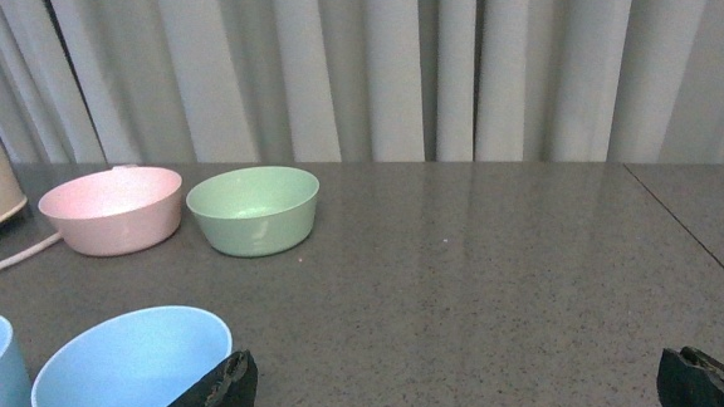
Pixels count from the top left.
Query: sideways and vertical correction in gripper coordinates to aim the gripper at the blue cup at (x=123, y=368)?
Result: 0.145 m to the left, 0.103 m down
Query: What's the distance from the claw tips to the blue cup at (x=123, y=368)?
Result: 0.206 m
